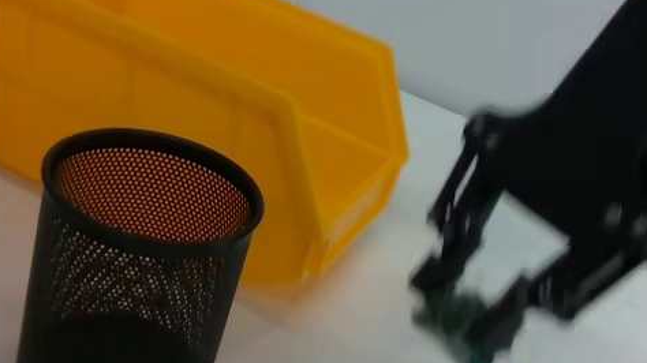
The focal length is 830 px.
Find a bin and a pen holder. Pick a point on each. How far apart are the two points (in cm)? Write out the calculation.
Bin: at (120, 34), depth ≈ 40.2 cm
Pen holder: at (148, 221), depth ≈ 36.0 cm
Offset in the image plane ≈ 9.2 cm
Depth offset = 40.2 - 36.0 = 4.2 cm
Straight-line distance = sqrt(offset in the image plane^2 + depth offset^2) = sqrt(9.2^2 + 4.2^2) = 10.1 cm
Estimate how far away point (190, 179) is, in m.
0.35
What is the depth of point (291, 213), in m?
0.41
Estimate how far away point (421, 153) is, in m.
0.70
